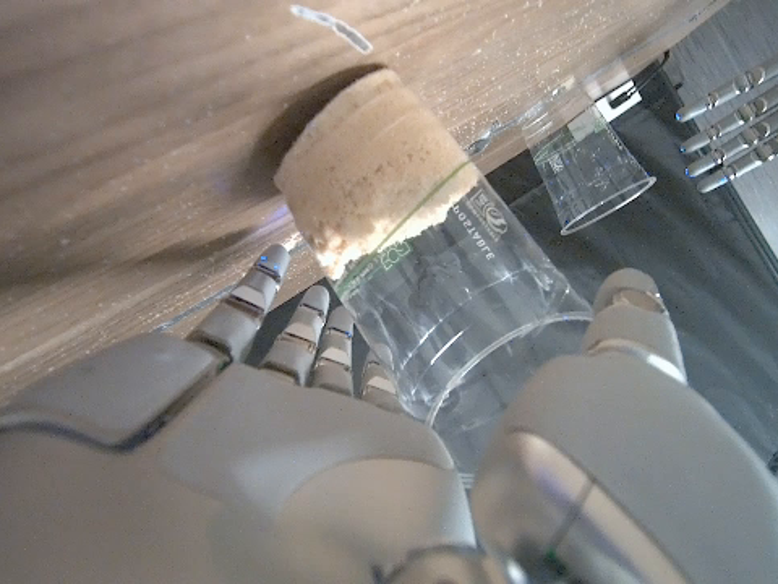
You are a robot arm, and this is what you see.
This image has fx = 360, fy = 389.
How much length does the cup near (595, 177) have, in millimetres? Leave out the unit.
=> 128
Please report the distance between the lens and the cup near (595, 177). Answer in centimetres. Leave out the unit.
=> 36.1
